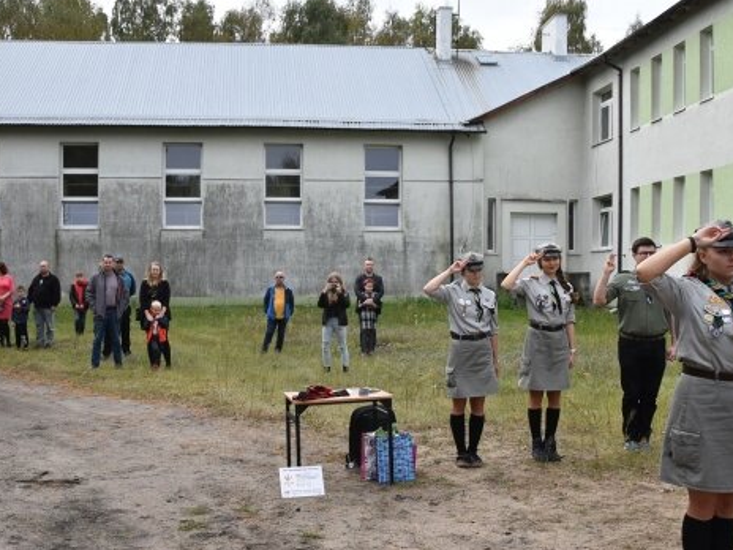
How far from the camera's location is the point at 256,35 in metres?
51.8

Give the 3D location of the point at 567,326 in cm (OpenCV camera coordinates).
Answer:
(182, 47, 938)

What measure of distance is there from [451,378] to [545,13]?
140 ft

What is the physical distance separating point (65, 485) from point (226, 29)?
150 ft

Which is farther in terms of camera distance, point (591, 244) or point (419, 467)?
point (591, 244)

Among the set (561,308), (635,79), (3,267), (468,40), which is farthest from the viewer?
(468,40)

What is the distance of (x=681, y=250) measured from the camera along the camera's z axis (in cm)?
507

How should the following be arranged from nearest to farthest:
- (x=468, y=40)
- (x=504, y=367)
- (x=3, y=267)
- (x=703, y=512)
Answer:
1. (x=703, y=512)
2. (x=504, y=367)
3. (x=3, y=267)
4. (x=468, y=40)

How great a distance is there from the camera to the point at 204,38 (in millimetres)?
51125

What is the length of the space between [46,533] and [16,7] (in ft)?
146

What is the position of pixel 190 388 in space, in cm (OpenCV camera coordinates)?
(-255, 163, 1479)

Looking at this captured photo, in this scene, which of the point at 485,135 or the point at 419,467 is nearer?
the point at 419,467

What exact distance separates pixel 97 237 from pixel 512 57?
16052mm

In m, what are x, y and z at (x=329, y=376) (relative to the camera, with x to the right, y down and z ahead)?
(-0.57, 1.57, 15.84)

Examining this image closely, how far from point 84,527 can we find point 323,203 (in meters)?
23.7

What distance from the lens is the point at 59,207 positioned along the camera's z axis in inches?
1174

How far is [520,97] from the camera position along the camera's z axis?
30.9 metres

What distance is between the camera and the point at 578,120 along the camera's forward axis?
1253 inches

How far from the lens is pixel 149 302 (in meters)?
17.8

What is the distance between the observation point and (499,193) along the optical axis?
31371 millimetres

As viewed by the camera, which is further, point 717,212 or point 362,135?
point 362,135

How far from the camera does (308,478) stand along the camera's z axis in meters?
8.22

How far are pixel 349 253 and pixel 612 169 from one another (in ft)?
25.7
